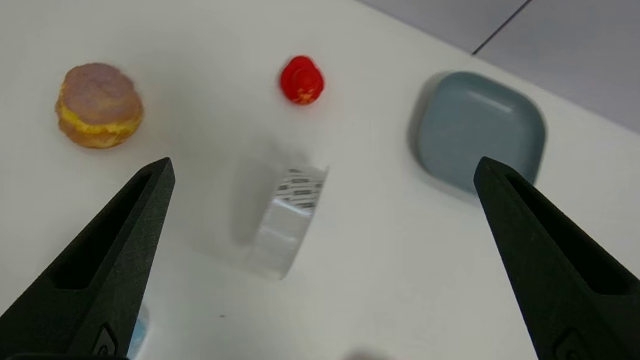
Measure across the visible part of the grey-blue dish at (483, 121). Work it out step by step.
Actual size ≈ 13.6 cm
Opposite edges: (425, 112), (539, 162)
Size in the image = √((539 - 425)² + (162 - 112)²) = 124 px
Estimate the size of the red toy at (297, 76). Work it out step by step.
Actual size ≈ 4.6 cm
Opposite edges: (288, 64), (314, 99)
Size in the image = √((314 - 288)² + (99 - 64)²) = 44 px
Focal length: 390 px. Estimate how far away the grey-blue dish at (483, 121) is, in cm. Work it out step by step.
Distance = focal length × actual size / size in the image = 390 × 13.6 / 124 = 42.8 cm
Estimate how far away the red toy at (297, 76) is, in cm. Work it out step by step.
Distance = focal length × actual size / size in the image = 390 × 4.6 / 44 = 40.8 cm
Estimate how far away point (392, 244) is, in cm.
40.1
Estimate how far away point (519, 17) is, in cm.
39.7
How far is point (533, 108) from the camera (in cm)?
43.6
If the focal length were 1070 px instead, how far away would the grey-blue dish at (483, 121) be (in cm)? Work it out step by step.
Distance = focal length × actual size / size in the image = 1070 × 13.6 / 124 = 117.4 cm
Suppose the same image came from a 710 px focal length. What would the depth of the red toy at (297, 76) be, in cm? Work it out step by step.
Distance = focal length × actual size / size in the image = 710 × 4.6 / 44 = 74.2 cm
